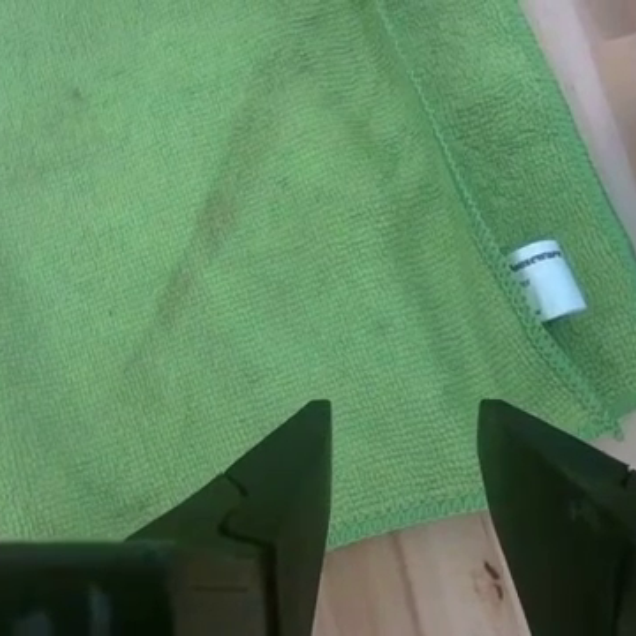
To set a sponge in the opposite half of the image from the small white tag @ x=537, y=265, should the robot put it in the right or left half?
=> left
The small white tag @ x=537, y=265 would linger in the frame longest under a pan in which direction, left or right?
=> right
